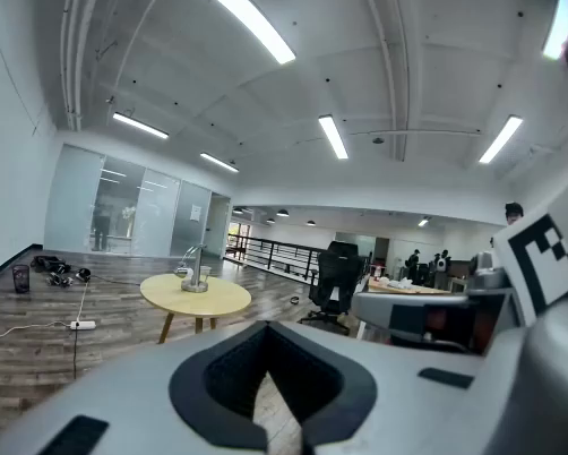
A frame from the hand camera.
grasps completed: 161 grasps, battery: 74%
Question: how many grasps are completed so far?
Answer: 161 grasps

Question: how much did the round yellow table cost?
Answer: can't tell from a photo

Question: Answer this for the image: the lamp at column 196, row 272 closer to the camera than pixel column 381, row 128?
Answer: Yes.

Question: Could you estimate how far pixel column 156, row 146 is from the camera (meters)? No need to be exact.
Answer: 3.8 m.

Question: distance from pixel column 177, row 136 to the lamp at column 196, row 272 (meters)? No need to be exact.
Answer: 5.3 m.

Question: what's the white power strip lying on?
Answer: the wood-look floor

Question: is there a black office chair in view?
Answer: Yes, there's a black office chair in view.

